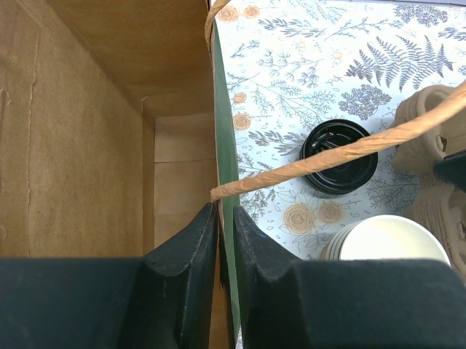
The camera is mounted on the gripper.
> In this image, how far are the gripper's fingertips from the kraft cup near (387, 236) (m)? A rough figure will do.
0.17 m
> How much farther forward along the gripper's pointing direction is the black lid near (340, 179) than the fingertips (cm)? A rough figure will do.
14 cm
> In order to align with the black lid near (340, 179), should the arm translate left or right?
right
